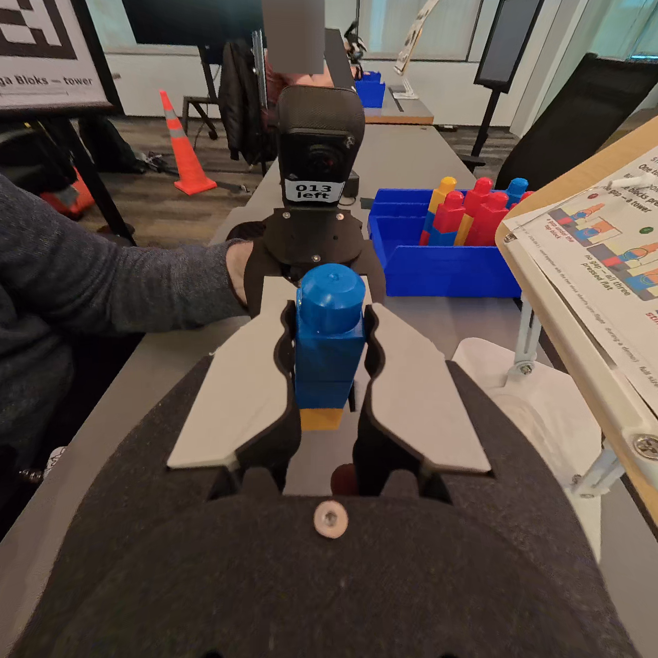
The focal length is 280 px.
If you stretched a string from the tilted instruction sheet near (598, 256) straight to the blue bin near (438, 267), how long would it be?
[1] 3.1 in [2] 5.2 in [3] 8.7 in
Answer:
[3] 8.7 in
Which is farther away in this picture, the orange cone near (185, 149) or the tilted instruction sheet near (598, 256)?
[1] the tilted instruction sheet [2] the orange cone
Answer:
[2] the orange cone
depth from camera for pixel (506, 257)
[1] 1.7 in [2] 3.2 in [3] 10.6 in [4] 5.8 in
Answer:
[3] 10.6 in
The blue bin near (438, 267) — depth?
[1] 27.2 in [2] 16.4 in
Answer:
[2] 16.4 in
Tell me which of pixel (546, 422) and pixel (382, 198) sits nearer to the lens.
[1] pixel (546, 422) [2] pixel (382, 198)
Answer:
[1] pixel (546, 422)
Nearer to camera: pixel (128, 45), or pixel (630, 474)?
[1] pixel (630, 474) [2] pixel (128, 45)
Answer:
[1] pixel (630, 474)
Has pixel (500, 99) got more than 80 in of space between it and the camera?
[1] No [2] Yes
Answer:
[2] Yes
